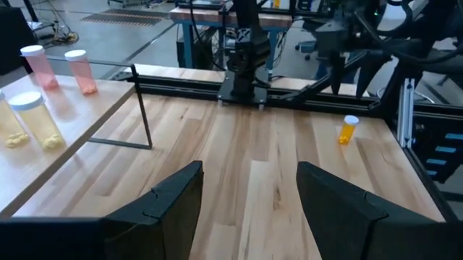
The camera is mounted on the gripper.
1. From the wrist camera's view, if the gripper slides left, is it moving toward or away from the orange-yellow bottle at (351, 120)?
away from
2. A scan reads the image's pixels row by row starting from the top. Which does it reach first, the pink bottle at (32, 51) or the white-capped amber-yellow plastic medicine bottle at (26, 102)?
the pink bottle
3. To reach the orange-yellow bottle at (351, 120) starting at the pink bottle at (32, 51), which would be the wrong way to move in the image, right or left?
left
4. If a fog effect that thickens with distance were added to this image, which of the orange-yellow bottle at (351, 120) or the white-capped amber-yellow plastic medicine bottle at (26, 102) would stay more clearly visible?
the white-capped amber-yellow plastic medicine bottle
5. If both were identical tools, which would look smaller to this wrist camera, the white-capped amber-yellow plastic medicine bottle at (26, 102) or the pink bottle at (32, 51)?
the pink bottle
